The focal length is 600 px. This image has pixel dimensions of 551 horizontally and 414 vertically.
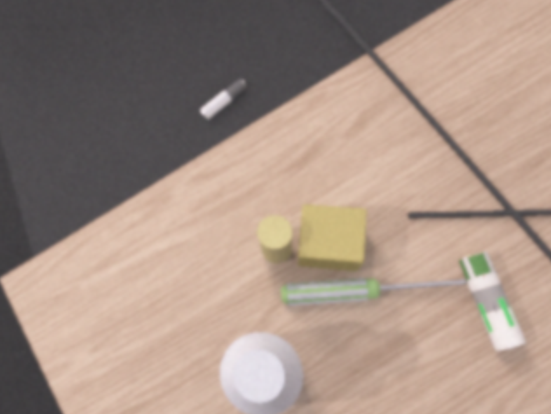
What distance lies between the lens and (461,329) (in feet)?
1.584

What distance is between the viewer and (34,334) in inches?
19.03

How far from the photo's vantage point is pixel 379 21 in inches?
21.58

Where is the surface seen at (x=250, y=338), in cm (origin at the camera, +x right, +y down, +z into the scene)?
(-1.8, 8.6, 39.2)

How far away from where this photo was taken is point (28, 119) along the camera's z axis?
1.748 ft

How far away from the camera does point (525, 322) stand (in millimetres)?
484

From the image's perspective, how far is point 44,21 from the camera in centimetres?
55.8

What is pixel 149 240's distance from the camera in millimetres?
502

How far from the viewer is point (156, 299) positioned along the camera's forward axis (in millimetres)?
490

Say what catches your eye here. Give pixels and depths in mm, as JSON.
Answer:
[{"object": "bottle", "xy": [262, 374], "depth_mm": 355}, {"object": "screwdriver", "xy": [347, 290], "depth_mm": 474}, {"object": "block", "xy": [332, 238], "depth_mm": 452}, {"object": "cylinder", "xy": [276, 238], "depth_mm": 432}, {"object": "battery", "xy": [492, 301], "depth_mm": 467}]
